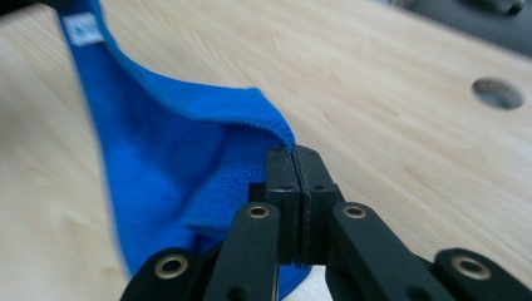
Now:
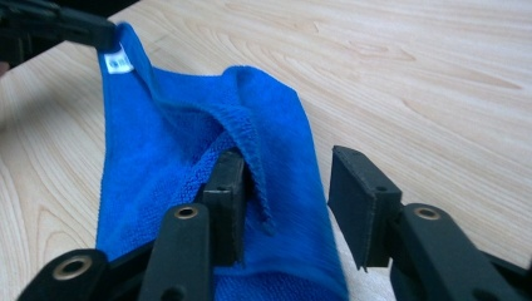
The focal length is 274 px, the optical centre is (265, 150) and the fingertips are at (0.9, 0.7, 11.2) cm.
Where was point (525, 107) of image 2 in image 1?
[398, 129]
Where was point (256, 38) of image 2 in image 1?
[224, 42]
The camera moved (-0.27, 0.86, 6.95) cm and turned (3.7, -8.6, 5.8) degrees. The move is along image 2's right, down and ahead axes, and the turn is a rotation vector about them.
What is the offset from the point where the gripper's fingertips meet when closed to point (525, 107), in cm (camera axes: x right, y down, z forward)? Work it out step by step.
In image 1: (398, 129)
Lens distortion: small
With the camera's turn undone = (398, 129) rotated by (-3.7, 8.6, -5.8) degrees = (450, 129)
Parallax in x = 450 - 525 = -75 px
Pixels from centre = 450 - 265 = 185 px
Depth = (focal length * move right - pixels from centre * move ahead) / parallax = (274 * (-0.27) - 185 * 6.95) / (-75) = (-73.98 - 1285.75) / (-75) = -1359.73 / (-75) = 18.1 cm
Right of the camera = (x - centre x) * depth / focal length = (525 - 265) * 18.1 / 274 = 17.2 cm
Down from the camera = (y - centre y) * depth / focal length = (107 - 150) * 18.1 / 274 = -2.8 cm
Offset = (right, down, depth) - fingertips = (17.2, -2.8, 18.1) - (0.9, 0.7, 11.2) = (16.3, -3.5, 6.9) cm
Would closing now pinch that exact spot? no
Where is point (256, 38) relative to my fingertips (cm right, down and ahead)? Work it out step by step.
In image 1: (224, 42)
Lens distortion: small
With the camera's turn undone = (224, 42) rotated by (-3.7, 8.6, -5.8) degrees = (256, 66)
Parallax in y = 66 - 38 = 28 px
Pixels from centre = 66 - 150 = -84 px
Depth = (focal length * move down - pixels from centre * move ahead) / parallax = (274 * 0.86 - (-84) * 6.95) / 28 = (235.64 - (-583.8)) / 28 = 819.44 / 28 = 29.3 cm
Right of the camera = (x - centre x) * depth / focal length = (256 - 265) * 29.3 / 274 = -1.0 cm
Down from the camera = (y - centre y) * depth / focal length = (38 - 150) * 29.3 / 274 = -12.0 cm
Offset = (right, down, depth) - fingertips = (-1.0, -12.0, 29.3) - (0.9, 0.7, 11.2) = (-1.9, -12.7, 18.1) cm
Would closing now pinch that exact spot? no
